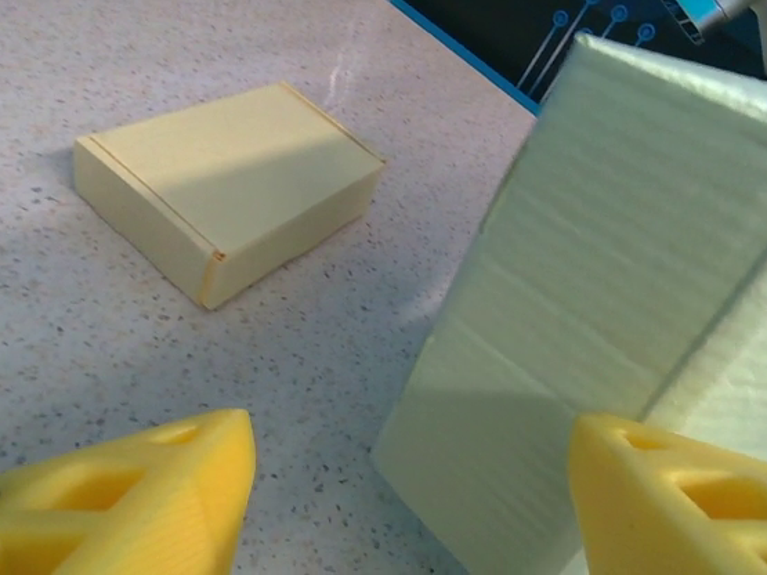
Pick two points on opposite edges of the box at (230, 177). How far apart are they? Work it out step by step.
Physical size ≈ 10.9 cm
Opposite edges: (189, 109), (283, 263)
Apparent size = √((283 − 189)² + (263 − 109)²) = 180 px
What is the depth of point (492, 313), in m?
0.106
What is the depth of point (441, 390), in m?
0.117
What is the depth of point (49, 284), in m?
0.257
